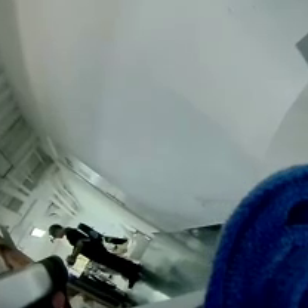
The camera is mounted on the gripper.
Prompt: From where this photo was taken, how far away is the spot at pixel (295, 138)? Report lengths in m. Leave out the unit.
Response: 0.223

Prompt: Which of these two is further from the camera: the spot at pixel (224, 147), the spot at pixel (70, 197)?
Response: spot at pixel (70, 197)

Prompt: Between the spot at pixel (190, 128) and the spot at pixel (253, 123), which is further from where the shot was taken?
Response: spot at pixel (190, 128)

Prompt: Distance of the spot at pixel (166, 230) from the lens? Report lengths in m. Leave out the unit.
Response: 3.395

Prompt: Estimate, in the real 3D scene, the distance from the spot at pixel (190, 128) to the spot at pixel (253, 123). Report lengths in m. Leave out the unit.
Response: 0.335

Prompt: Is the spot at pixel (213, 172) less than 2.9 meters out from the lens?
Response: yes

